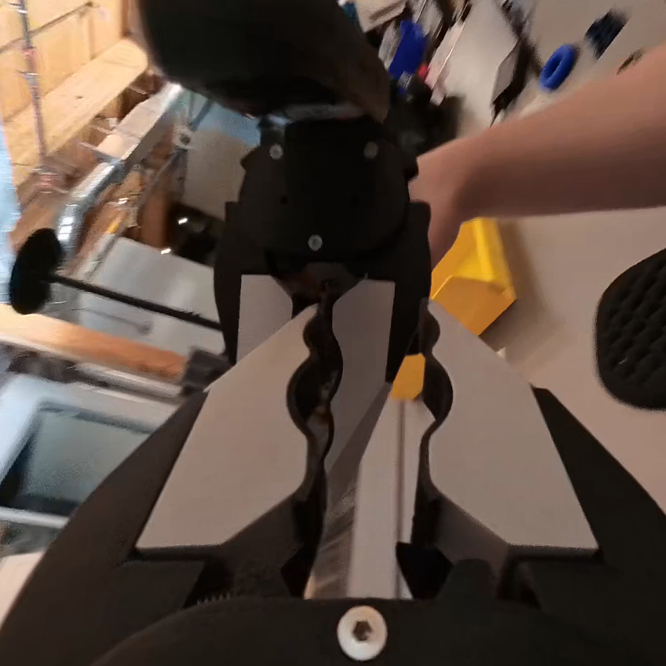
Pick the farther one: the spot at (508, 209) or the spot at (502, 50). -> The spot at (502, 50)
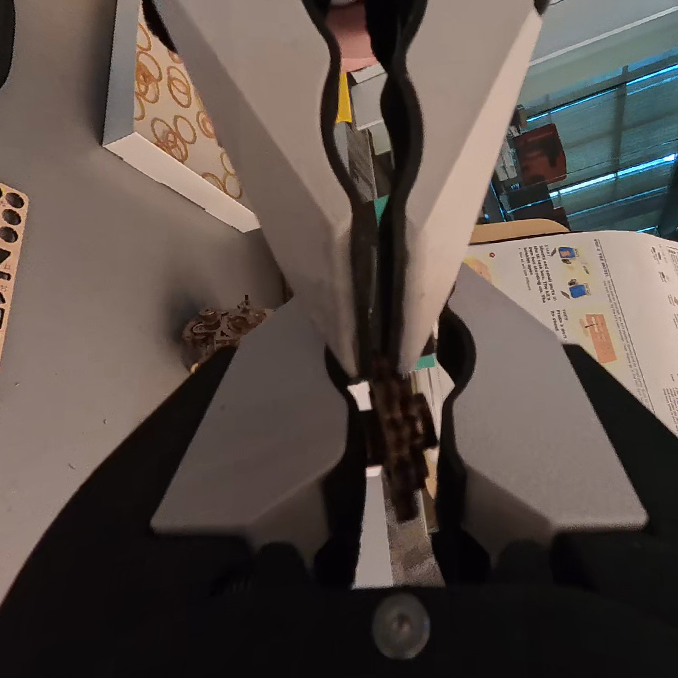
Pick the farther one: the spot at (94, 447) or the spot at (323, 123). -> The spot at (94, 447)
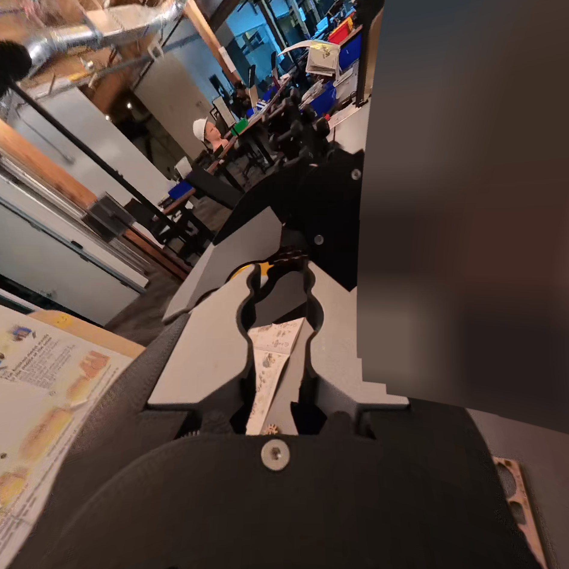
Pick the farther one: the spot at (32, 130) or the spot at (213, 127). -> The spot at (32, 130)
